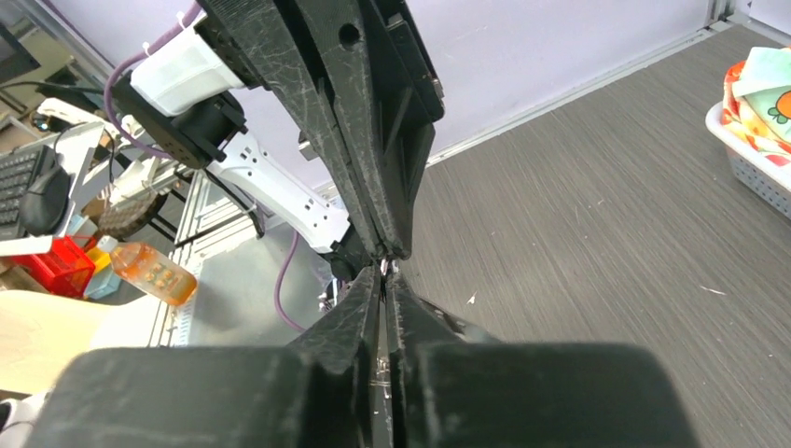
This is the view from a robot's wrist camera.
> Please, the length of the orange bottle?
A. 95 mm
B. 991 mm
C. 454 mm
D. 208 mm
D. 208 mm
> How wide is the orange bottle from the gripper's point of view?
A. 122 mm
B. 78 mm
B. 78 mm
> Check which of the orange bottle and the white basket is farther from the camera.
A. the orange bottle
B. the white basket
A. the orange bottle
